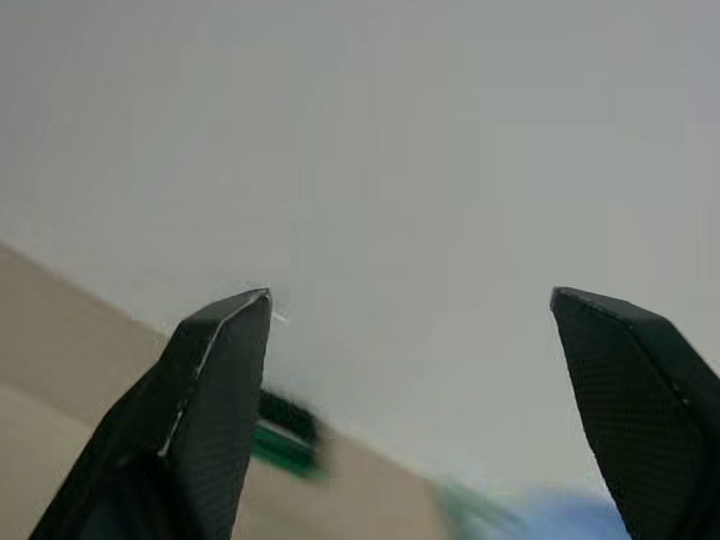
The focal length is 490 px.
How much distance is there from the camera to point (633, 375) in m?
0.072

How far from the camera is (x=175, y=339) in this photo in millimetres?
73

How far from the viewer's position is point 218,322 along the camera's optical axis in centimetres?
7.6

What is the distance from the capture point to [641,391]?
7.0cm

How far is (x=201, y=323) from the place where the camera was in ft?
0.251

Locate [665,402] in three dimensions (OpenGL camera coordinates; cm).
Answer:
(4.1, -1.8, -6.5)

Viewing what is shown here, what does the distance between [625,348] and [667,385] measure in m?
0.010

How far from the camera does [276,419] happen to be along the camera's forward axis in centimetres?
58.8

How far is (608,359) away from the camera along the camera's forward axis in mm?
80

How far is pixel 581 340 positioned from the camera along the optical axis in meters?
0.093

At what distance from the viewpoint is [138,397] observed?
6.4 cm

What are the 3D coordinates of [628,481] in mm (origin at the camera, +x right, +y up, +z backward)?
(42, -33, -75)

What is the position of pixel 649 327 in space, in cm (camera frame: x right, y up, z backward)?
(4.4, -0.9, -7.3)
